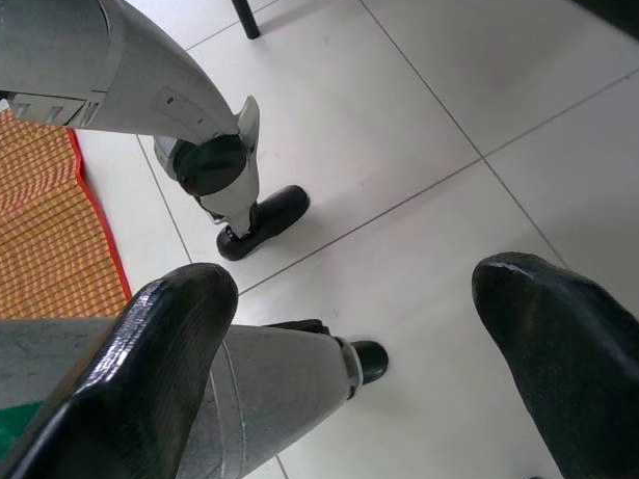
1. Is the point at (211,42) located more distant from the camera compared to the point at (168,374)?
yes
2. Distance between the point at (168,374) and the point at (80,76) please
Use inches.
9.6
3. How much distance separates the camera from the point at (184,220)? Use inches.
30.5
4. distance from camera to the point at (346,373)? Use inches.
12.7
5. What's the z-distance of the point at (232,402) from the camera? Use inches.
6.3
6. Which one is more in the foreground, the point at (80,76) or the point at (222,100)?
point at (80,76)
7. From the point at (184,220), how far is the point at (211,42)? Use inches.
15.0
